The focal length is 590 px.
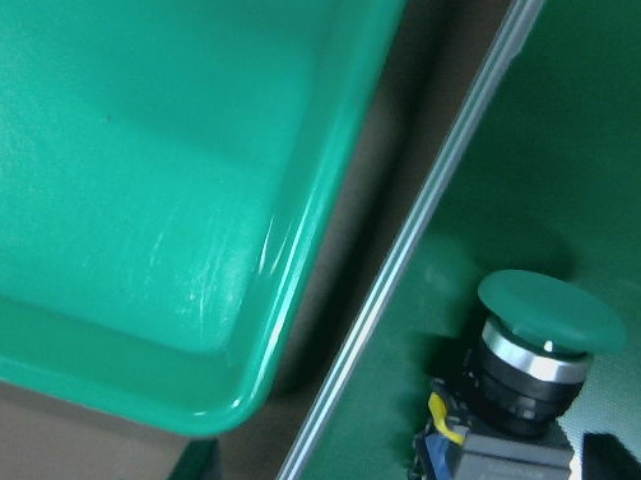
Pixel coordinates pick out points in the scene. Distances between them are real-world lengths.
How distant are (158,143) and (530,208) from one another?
0.144 metres

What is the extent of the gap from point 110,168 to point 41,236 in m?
0.040

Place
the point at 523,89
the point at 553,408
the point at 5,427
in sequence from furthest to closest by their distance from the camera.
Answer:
the point at 5,427
the point at 523,89
the point at 553,408

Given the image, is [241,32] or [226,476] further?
[226,476]

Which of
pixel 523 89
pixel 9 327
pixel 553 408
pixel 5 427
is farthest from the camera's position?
pixel 5 427

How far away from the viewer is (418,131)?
22.5cm

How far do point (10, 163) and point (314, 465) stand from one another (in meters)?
0.175

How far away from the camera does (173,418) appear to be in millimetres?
230

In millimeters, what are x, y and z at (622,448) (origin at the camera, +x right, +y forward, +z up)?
(69, 131, -48)

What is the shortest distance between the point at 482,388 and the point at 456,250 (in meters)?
0.059

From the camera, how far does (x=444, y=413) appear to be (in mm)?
193

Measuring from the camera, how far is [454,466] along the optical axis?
0.608ft

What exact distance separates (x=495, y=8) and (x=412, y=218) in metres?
0.096

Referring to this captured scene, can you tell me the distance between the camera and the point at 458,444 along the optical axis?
186 mm

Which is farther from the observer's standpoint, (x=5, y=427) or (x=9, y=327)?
(x=5, y=427)

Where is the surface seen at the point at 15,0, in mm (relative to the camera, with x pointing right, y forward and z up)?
(-110, 219, 87)

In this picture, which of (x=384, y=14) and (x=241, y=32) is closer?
(x=384, y=14)

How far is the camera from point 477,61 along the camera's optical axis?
0.217m

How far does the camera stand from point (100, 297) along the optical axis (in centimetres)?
24.6

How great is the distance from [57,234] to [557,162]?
0.195 metres

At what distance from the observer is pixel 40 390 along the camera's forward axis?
229 millimetres

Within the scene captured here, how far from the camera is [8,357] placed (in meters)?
0.228

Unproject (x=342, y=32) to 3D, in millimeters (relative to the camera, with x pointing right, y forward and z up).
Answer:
(8, 209, 74)
